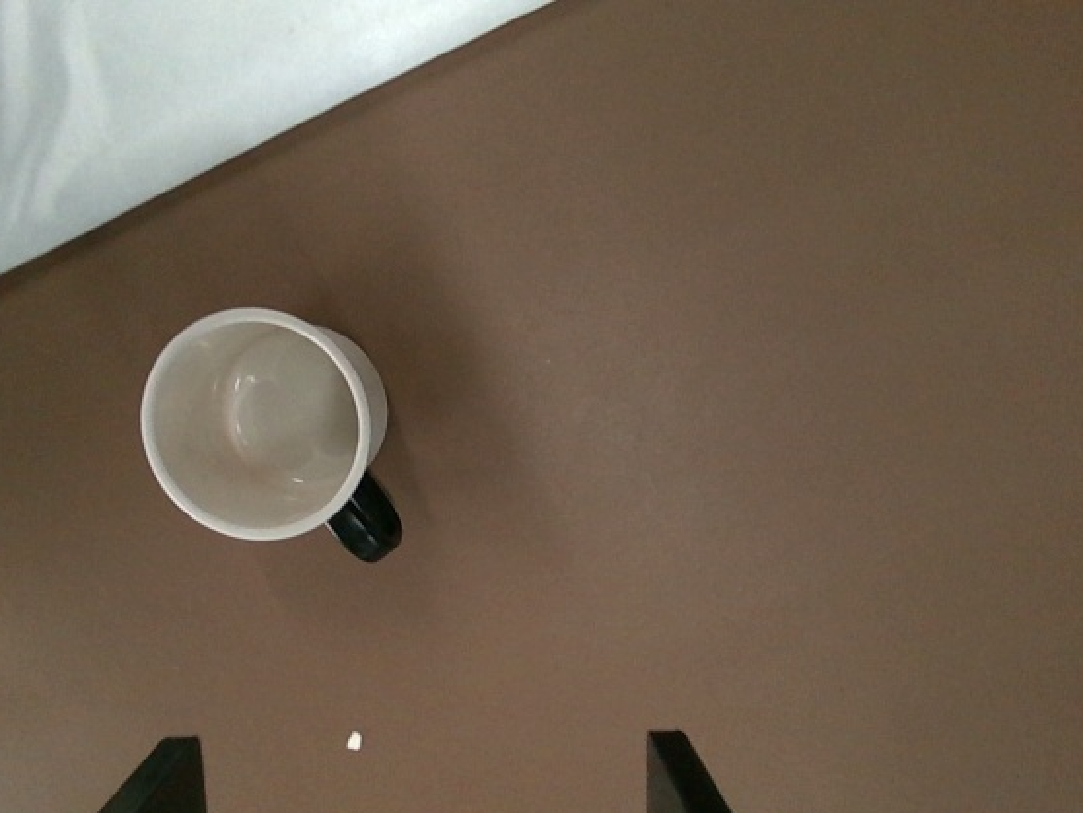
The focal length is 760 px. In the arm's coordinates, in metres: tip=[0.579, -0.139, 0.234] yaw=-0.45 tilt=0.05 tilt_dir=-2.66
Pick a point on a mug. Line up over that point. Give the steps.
Mug: pixel (263, 424)
Spot straight below the gripper: (465, 515)
Error right in the image ≈ -0.103 m
Error up in the image ≈ 0.047 m
Image right, in the arm's axes = (cos(yaw), sin(yaw)) = (cos(-0.45), sin(-0.45)) = (0.900, -0.435)
Image up, in the arm's axes = (-sin(yaw), cos(yaw)) = (0.435, 0.900)
Move = error right × image right + error up × image up = -0.103 × (0.900, -0.435) + 0.047 × (0.435, 0.900) = (-0.072, 0.087) m
Goal = tip + move = (0.579, -0.139) + (-0.072, 0.087) = (0.507, -0.052) m
Length of the move = √((-0.072)² + 0.087²) = 0.113 m
Lined up before the move (within 0.02 m)? 0.113 ≥ 0.02, so no
